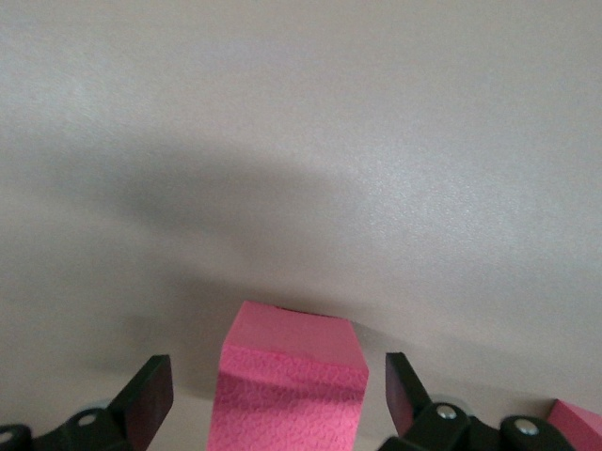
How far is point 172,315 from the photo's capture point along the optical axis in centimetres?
20.3

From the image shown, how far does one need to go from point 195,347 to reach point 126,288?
0.050 m

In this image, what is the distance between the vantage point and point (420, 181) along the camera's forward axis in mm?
194

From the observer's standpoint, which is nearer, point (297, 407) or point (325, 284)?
point (297, 407)

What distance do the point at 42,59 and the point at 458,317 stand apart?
26.2cm

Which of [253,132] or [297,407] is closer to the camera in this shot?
[297,407]

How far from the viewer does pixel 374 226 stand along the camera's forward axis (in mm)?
196

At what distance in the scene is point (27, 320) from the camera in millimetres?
204

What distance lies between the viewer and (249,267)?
200 millimetres

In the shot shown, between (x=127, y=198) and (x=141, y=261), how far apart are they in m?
0.035

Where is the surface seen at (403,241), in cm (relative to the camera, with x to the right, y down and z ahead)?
(5.4, 0.8, 19.7)

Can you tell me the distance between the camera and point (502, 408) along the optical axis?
0.206 meters

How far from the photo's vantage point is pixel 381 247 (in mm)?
198

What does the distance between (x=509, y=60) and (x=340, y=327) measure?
0.536 ft

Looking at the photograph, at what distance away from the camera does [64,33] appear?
188mm

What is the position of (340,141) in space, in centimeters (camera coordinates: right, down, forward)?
(2.0, -4.5, 19.2)

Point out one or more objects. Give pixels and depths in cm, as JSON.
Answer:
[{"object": "red block", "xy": [292, 390], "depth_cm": 14.3}]
